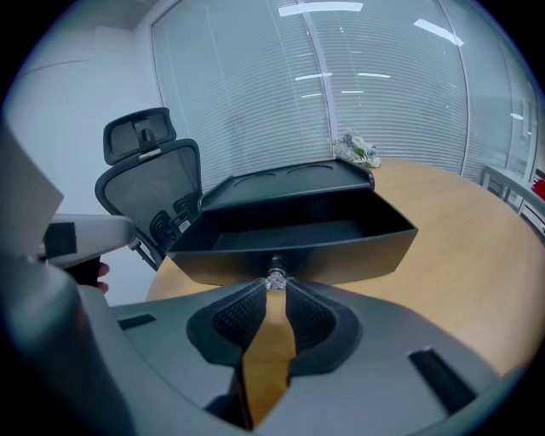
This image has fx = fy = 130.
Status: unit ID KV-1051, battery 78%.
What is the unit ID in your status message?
The unit ID is KV-1051.

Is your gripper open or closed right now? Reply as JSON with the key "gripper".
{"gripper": "open"}

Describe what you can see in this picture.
A gripper is in front of a black container with its lid raised on a wooden table, with a mesh-backed office chair, some flowers and glass partitions with blinds behind it.

distance from camera to the point at column 235, row 167?
About 79.7 cm.

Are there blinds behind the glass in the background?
Yes, there are blinds behind the glass.

